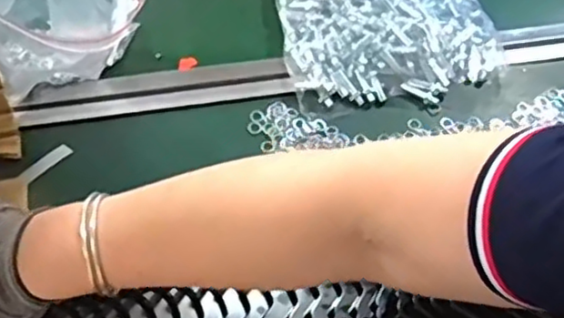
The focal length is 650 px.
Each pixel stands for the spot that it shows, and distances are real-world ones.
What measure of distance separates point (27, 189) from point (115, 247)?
21.6cm

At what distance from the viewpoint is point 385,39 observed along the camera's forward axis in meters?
0.607

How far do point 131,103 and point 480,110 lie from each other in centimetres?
32.1

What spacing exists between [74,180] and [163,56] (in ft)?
0.487

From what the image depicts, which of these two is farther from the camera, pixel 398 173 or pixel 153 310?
pixel 153 310

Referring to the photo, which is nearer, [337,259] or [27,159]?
[337,259]

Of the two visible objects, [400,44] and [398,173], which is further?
[400,44]

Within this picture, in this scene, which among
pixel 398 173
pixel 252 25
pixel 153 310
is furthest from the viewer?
pixel 252 25

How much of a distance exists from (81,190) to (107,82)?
11.3cm

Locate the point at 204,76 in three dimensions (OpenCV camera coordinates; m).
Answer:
(-0.070, -0.075, 0.619)

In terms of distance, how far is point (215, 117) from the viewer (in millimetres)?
599

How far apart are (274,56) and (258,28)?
0.141 feet

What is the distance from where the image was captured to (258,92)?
609 millimetres

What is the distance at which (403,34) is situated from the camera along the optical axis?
1.994 feet

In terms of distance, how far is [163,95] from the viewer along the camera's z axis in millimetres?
609

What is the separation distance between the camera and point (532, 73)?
61.8 centimetres

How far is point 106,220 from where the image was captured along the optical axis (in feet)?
1.228

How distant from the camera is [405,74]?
60.1 centimetres

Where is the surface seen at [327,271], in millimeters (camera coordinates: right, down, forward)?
(26, 62, 354)

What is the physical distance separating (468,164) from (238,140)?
0.311m

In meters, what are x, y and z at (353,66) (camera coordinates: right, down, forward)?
(0.067, -0.084, 0.603)

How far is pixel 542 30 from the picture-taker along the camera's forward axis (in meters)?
0.648

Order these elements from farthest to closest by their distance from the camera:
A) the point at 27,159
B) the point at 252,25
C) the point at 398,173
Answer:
the point at 252,25 > the point at 27,159 > the point at 398,173
